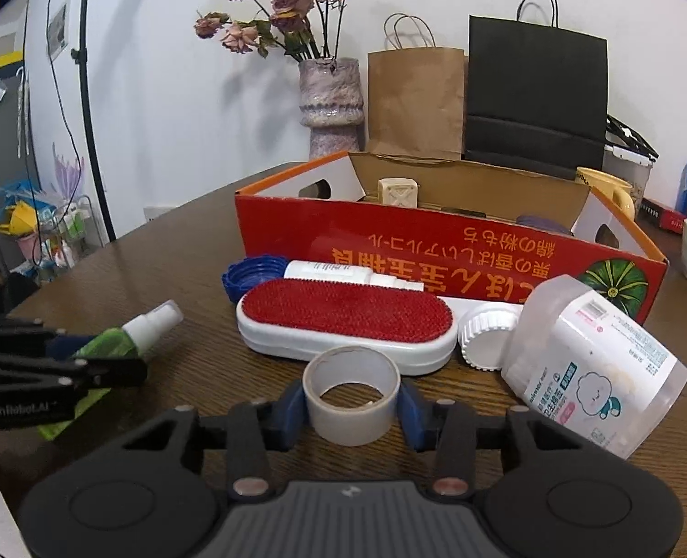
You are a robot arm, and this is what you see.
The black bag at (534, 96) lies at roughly 45.2 centimetres from the camera.
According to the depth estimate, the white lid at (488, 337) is 16.7 centimetres from the camera.
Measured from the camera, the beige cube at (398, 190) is 39.9 centimetres away.
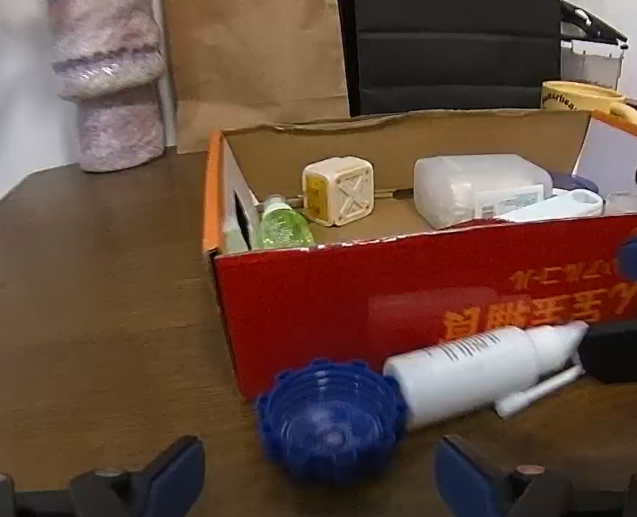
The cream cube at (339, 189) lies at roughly 37.4 centimetres from the camera.
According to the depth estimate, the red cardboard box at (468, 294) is 21.3 centimetres from the camera.
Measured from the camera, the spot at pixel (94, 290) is 33.1 centimetres away.
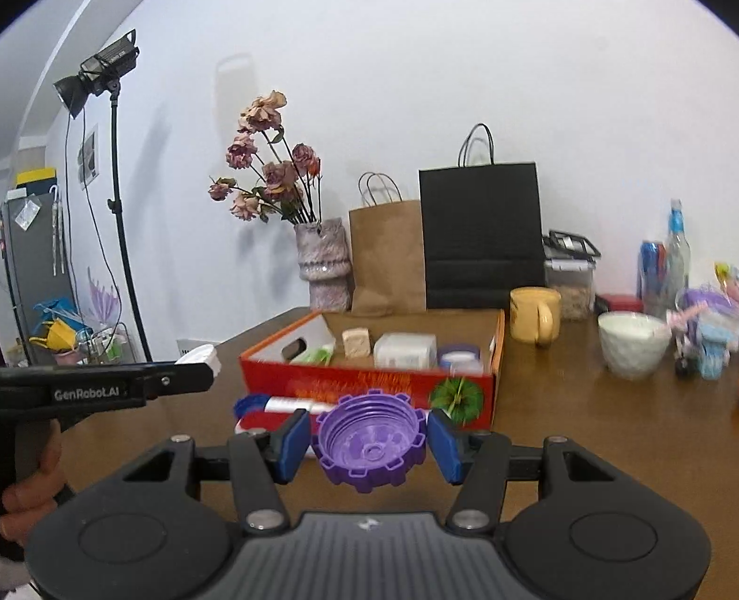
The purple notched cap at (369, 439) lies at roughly 14.3 centimetres from the camera.
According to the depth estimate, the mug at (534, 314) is 54.8 centimetres from the camera.
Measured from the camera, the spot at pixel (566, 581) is 3.2 centimetres away.
